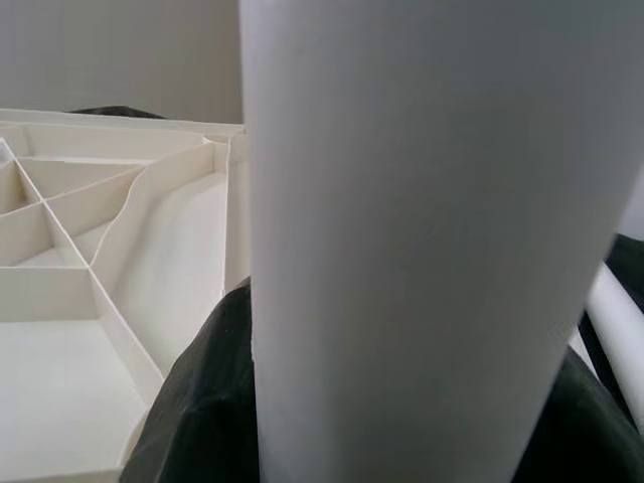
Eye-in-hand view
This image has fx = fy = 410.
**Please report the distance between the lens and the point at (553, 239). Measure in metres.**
0.053

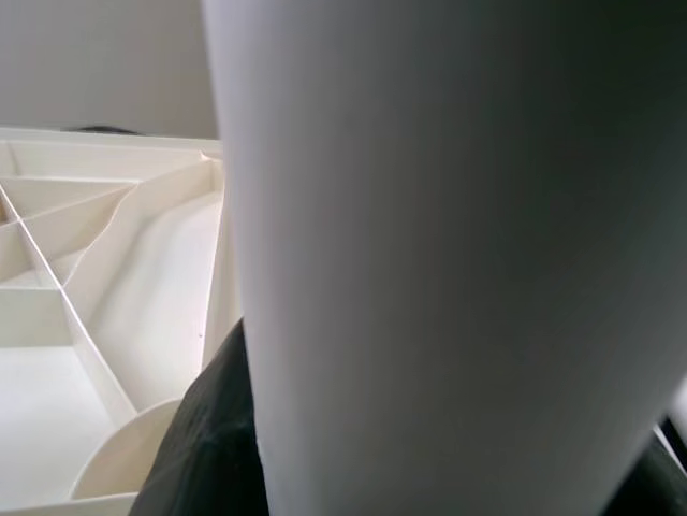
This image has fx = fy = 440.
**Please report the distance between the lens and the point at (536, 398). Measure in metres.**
0.059

